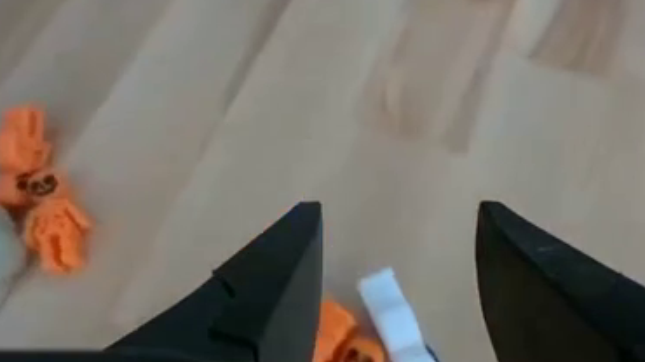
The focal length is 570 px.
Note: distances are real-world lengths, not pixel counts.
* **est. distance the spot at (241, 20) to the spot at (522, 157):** 12 cm.
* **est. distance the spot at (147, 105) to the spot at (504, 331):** 16 cm.
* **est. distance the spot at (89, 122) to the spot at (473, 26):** 15 cm.
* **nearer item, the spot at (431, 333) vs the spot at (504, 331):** The spot at (504, 331).
